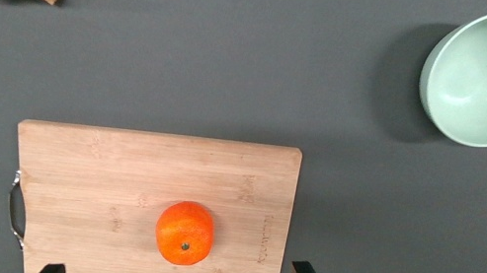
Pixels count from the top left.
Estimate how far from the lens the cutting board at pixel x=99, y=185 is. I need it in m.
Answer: 0.461 m.
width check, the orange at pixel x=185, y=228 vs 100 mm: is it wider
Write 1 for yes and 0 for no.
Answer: 0
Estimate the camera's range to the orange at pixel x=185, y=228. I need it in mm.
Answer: 418 mm.
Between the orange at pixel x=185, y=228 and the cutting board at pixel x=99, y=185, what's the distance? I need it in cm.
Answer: 12.1 cm.
